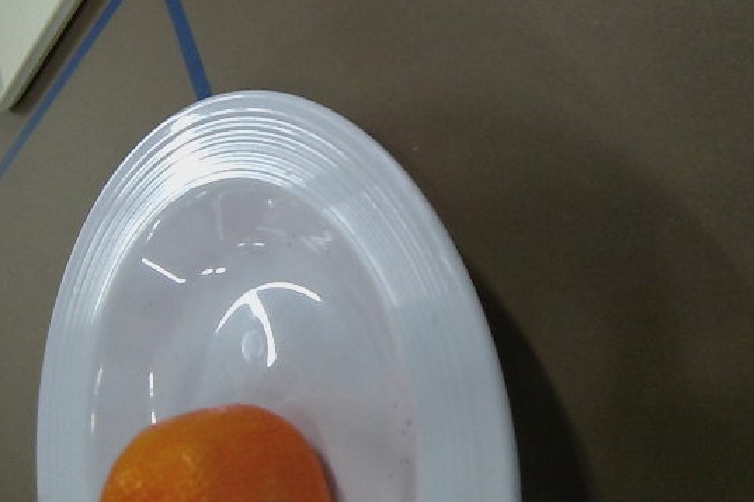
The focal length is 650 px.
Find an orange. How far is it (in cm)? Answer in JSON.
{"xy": [228, 457], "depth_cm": 17.7}
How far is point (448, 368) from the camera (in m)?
0.15
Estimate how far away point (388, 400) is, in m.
0.18
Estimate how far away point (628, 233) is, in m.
0.16
